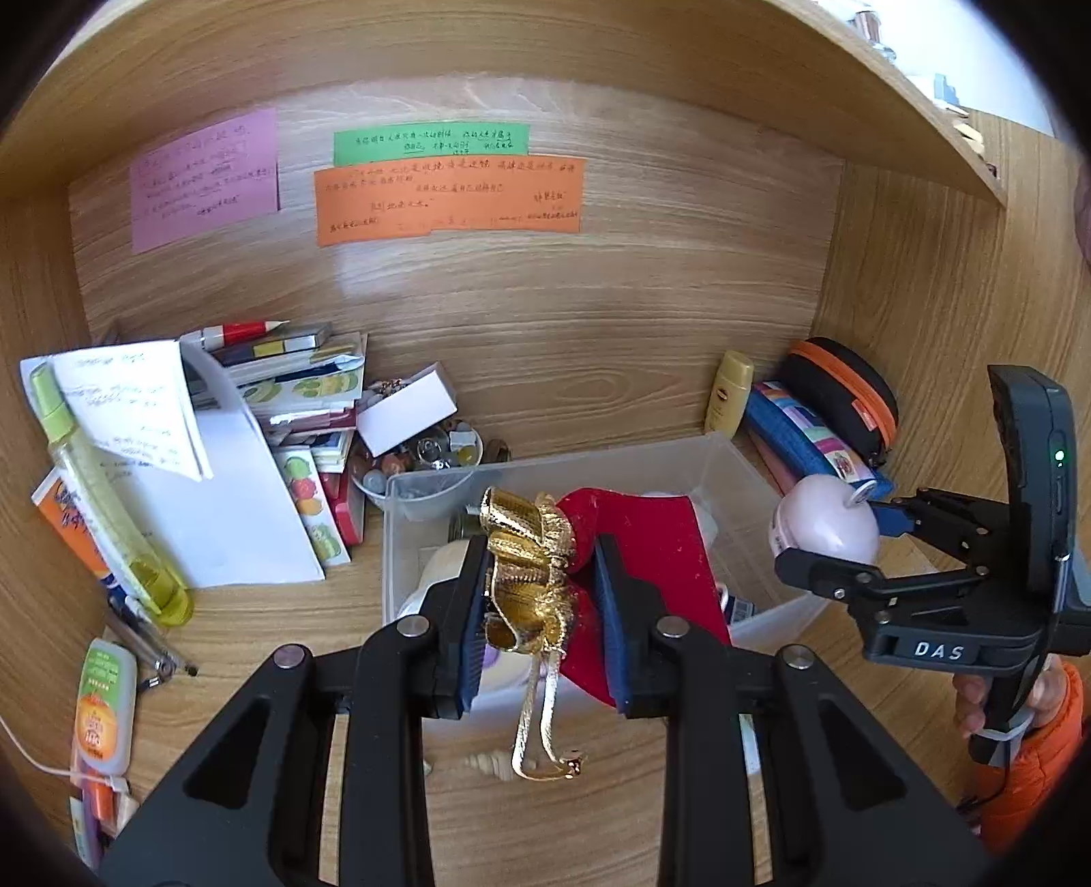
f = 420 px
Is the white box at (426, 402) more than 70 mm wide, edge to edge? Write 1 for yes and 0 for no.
0
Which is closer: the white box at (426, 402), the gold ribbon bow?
the gold ribbon bow
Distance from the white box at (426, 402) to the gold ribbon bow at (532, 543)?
roughly 205 mm
